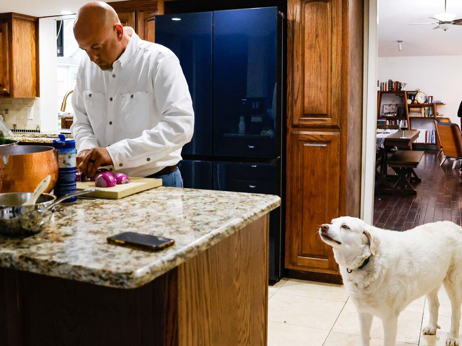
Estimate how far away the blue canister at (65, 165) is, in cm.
150.4
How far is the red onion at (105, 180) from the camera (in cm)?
166.9
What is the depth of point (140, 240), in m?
1.04
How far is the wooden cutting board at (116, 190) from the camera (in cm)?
168.2
